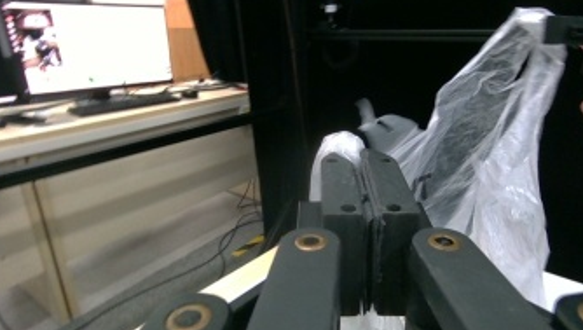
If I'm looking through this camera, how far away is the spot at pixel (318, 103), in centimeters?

170.1 centimeters

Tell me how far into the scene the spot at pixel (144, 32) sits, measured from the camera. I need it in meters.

1.777 meters

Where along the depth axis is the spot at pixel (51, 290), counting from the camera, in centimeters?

150.2 centimeters

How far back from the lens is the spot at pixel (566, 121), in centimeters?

110.4 centimeters

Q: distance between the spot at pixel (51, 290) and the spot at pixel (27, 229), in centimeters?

28.4 centimeters

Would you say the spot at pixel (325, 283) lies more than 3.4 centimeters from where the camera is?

Yes

